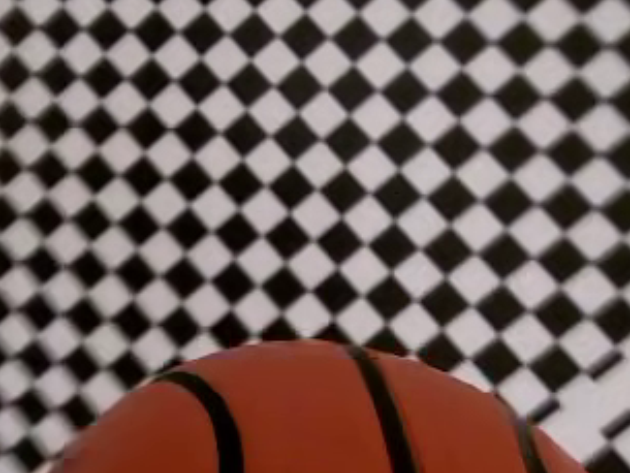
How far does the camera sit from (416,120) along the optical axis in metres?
0.144

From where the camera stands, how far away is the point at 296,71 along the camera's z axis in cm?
14.2

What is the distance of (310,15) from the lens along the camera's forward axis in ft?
0.467

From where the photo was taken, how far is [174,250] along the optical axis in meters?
0.142

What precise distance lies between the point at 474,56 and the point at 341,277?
49 mm

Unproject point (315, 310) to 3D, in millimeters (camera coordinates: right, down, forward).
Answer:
(0, 15, 143)

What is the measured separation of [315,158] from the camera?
0.469 feet

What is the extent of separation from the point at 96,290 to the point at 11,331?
2.0cm

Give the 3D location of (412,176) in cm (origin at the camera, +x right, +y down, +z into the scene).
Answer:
(1.8, -1.2, 14.4)

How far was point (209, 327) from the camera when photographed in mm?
142

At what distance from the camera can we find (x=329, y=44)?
14.3cm

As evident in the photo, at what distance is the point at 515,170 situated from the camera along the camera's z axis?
0.145 m

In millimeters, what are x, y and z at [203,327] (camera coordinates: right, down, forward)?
(-22, 18, 142)

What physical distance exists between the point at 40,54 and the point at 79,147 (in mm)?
21

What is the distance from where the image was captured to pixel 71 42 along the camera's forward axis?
0.460 feet

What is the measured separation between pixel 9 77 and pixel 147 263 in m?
0.048

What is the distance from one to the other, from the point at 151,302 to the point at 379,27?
7.0 centimetres

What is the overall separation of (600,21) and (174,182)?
0.085 metres
